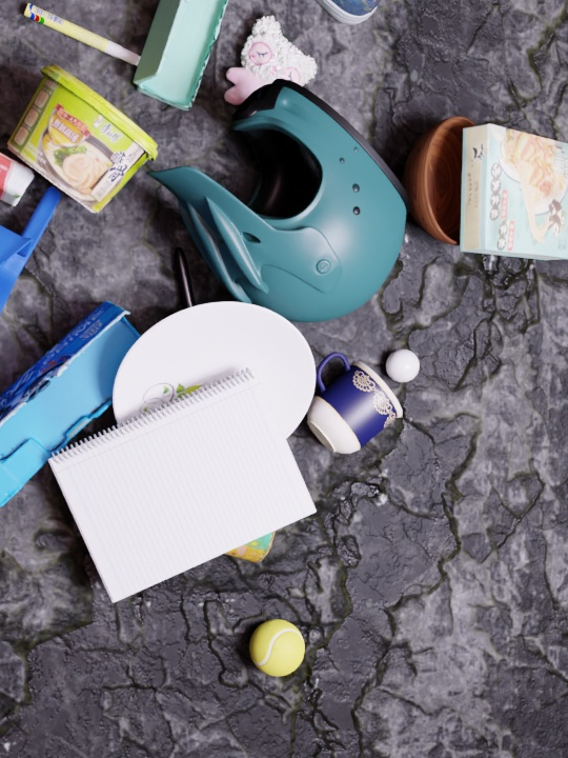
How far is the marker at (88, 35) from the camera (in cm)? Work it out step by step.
Opposite edges: (23, 8), (138, 61)
Real size across the line of sight ≈ 13.9 cm
Size in pixels = √((138 - 23)² + (61 - 8)²) = 127 px
Focal length ≈ 970 px
Distance = focal length × real size / size in pixels = 970 × 13.9 / 127 = 106.2 cm
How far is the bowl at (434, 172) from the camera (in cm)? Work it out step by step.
Opposite edges: (454, 116), (438, 241)
Real size across the line of sight ≈ 14.9 cm
Size in pixels = √((454 - 438)² + (241 - 116)²) = 126 px
Distance = focal length × real size / size in pixels = 970 × 14.9 / 126 = 114.7 cm
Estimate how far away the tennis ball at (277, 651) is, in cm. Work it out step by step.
Opposite edges: (277, 618), (277, 677)
Real size across the line of sight ≈ 6.9 cm
Size in pixels = 677 - 618 = 59 px
Distance = focal length × real size / size in pixels = 970 × 6.9 / 59 = 113.4 cm
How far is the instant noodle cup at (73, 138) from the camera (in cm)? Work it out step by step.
Opposite edges: (41, 69), (156, 156)
Real size across the line of sight ≈ 15.0 cm
Size in pixels = √((156 - 41)² + (156 - 69)²) = 144 px
Distance = focal length × real size / size in pixels = 970 × 15.0 / 144 = 101.0 cm
